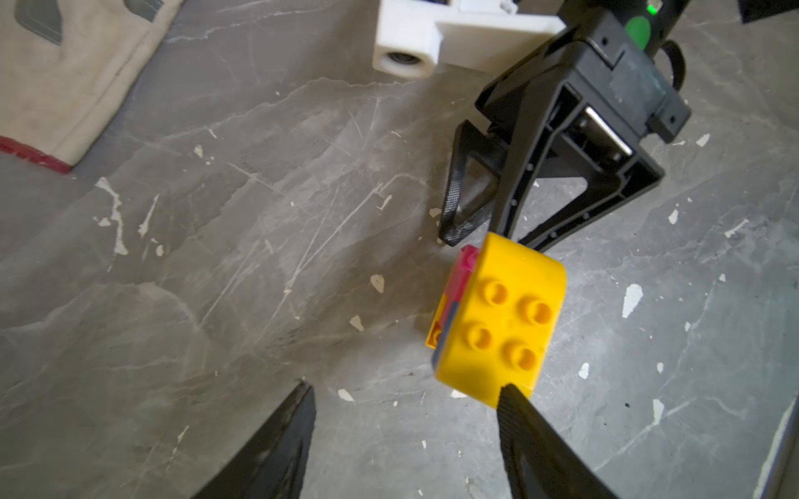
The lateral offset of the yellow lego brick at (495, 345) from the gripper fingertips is 3.5cm right.
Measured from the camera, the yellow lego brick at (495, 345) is 10.5cm away.
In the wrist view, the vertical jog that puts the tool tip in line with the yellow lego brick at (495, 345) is 0.8cm up.
